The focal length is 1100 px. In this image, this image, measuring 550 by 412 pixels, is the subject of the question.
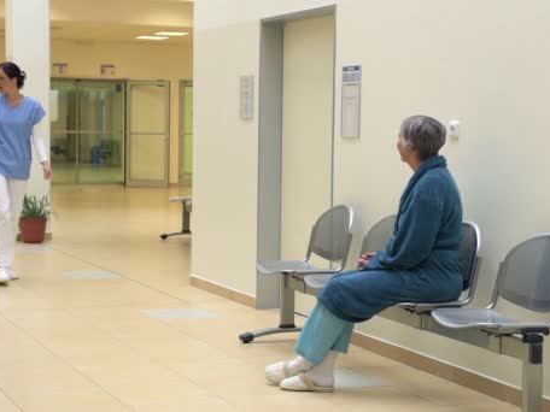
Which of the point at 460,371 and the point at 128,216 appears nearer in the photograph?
the point at 460,371

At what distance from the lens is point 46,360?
6.11 m

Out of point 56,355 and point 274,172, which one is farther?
point 274,172

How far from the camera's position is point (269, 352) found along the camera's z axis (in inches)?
256

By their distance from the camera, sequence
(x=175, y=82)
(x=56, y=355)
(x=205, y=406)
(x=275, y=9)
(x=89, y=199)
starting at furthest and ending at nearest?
(x=175, y=82)
(x=89, y=199)
(x=275, y=9)
(x=56, y=355)
(x=205, y=406)

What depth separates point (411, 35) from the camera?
623 cm

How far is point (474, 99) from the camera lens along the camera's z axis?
5673 mm

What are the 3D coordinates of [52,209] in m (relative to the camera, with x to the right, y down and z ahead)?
(-3.49, 0.05, 17.18)

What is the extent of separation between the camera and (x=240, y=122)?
8.43 metres

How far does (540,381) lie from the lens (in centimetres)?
472

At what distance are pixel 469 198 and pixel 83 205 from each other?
1313cm

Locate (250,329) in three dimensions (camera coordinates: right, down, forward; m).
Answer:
(-0.16, 0.82, 7.27)

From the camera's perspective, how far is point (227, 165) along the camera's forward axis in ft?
28.4

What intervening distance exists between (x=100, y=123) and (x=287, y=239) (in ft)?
56.4

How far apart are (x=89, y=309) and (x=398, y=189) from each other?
2.71m

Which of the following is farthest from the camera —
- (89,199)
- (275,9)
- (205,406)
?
(89,199)

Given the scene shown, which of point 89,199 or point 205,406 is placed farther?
point 89,199

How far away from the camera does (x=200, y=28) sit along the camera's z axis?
30.0 ft

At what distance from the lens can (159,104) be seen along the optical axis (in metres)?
24.7

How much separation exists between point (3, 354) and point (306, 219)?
253 cm

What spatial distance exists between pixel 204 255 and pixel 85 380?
11.5ft

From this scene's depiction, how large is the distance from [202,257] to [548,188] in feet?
14.5

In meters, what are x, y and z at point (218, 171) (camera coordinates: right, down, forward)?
(-0.45, -0.28, 8.80)
